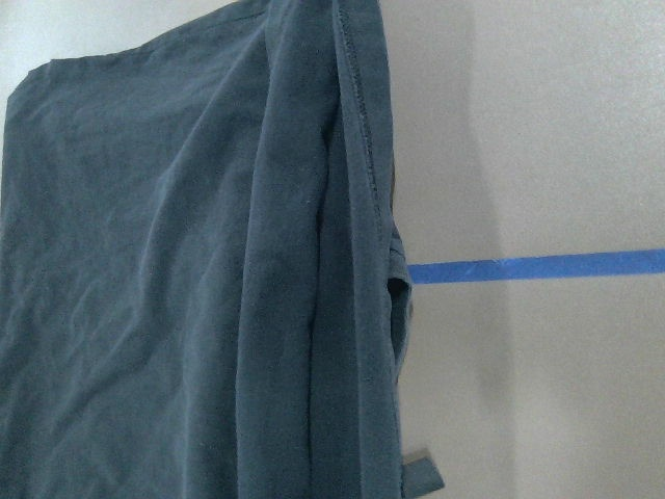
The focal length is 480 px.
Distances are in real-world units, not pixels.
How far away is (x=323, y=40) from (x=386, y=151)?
0.234 feet

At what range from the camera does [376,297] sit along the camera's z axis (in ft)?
0.673

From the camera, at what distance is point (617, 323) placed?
199 mm

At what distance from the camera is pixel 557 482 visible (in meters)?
0.200

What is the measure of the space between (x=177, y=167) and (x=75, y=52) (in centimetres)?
19.0

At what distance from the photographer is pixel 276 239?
24.6cm

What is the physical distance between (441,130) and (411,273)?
7.5 cm

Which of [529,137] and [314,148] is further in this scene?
[314,148]

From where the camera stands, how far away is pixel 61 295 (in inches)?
13.78

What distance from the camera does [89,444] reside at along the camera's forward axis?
31.3 centimetres

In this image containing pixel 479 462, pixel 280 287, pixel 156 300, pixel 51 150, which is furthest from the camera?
pixel 51 150

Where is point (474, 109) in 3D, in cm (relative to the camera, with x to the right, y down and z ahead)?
(7.0, -6.9, 23.8)

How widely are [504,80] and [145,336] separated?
255 millimetres

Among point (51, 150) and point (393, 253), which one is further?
point (51, 150)

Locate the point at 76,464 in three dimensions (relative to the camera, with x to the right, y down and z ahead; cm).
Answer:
(-17.0, 14.3, 31.6)

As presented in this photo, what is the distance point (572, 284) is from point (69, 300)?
1.067 feet

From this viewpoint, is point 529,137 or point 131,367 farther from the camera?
point 131,367

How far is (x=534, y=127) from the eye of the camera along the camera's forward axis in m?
0.225

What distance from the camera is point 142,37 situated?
363mm

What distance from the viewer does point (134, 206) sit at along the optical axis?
0.329m

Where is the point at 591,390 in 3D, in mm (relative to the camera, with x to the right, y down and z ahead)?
(107, 59, 200)

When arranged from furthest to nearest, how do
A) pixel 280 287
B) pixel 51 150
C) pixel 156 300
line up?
pixel 51 150 → pixel 156 300 → pixel 280 287

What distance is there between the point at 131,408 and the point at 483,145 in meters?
0.260
